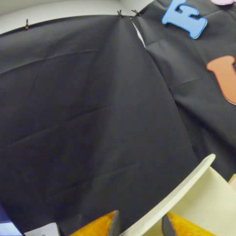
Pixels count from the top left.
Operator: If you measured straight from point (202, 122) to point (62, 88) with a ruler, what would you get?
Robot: 785 millimetres
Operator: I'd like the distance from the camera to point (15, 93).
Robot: 690 millimetres
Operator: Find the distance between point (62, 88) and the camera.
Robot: 764 millimetres
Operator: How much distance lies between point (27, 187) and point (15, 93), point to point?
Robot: 553 millimetres
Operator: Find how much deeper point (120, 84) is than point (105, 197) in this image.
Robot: 130 millimetres
